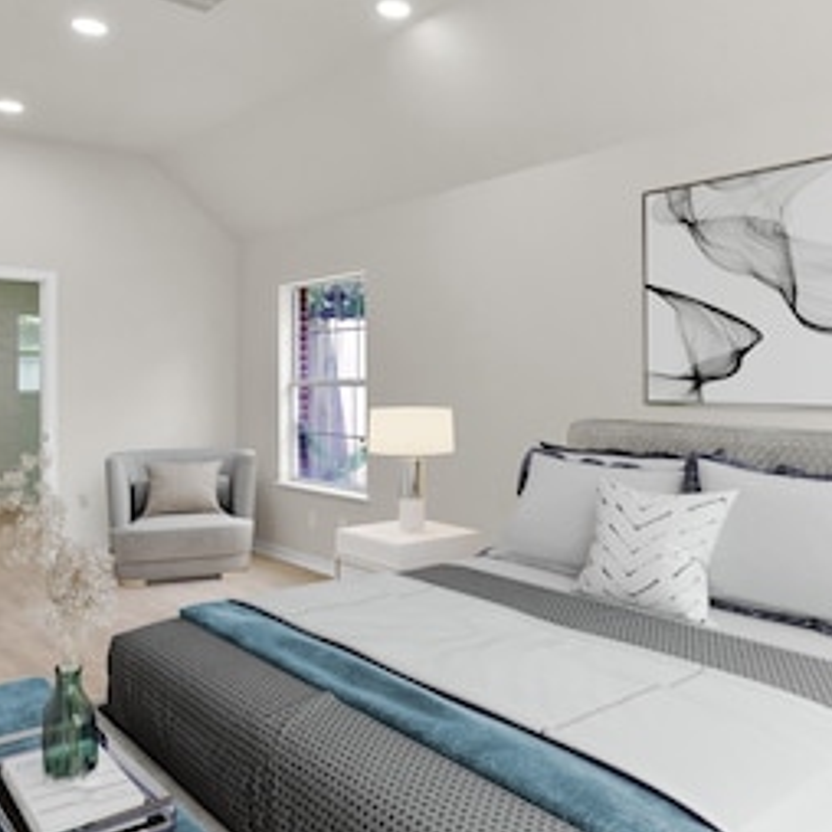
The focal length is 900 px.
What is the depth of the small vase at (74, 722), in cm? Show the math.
Opposite edges: (68, 665), (72, 779)
Actual size: about 20.3 cm
Size in pixels = sqrt((72 - 68)^2 + (779 - 665)^2) = 114 px
Distance = focal length * actual size / size in pixels = 900 * 20.3 / 114 = 160.3 cm
